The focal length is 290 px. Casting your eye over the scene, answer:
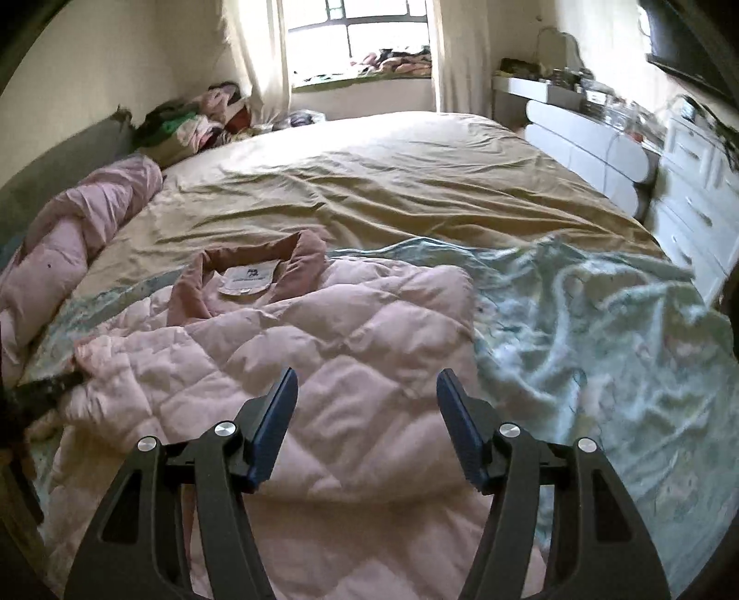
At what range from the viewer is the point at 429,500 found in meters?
0.153

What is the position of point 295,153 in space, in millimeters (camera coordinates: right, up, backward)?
(-238, 498, -828)

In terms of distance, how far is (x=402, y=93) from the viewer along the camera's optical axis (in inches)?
76.56

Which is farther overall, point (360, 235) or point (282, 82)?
point (282, 82)

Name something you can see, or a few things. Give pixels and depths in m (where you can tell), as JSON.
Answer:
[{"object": "rumpled pale green blanket", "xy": [601, 333], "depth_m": 0.241}, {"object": "jacket", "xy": [324, 333], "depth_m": 0.231}, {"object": "tan sheet", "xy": [393, 185], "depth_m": 0.525}, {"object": "rolled pink quilt", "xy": [69, 240]}]

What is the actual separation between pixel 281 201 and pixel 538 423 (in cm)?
57.7

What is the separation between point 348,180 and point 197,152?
4.875ft

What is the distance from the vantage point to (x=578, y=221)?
385mm

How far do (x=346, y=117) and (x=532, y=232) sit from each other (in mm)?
2332

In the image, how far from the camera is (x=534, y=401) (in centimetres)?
20.7

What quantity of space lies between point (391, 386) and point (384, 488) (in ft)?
0.234

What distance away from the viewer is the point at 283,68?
1.608 m

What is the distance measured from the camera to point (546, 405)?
202 mm

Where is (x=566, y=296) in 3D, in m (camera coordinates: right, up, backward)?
(0.230, 0.008, -0.270)

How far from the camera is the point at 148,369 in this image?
20.2 cm

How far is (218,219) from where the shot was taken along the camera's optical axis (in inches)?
21.95

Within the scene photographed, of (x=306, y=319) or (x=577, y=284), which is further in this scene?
(x=577, y=284)

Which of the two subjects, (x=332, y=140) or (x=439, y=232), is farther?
(x=332, y=140)
